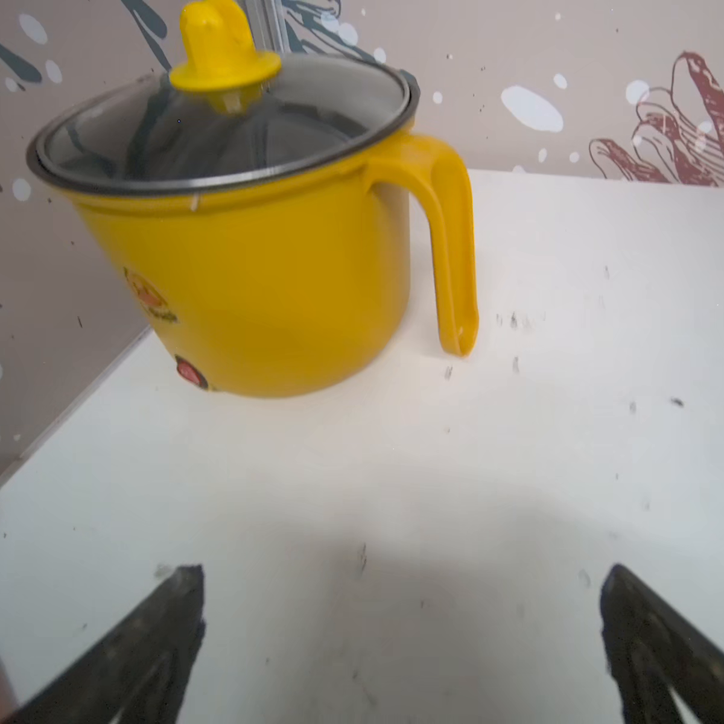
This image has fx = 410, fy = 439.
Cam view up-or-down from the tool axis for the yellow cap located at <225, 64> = up
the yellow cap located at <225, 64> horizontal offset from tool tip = left: 73 mm
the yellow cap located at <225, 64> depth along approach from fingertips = 143 mm
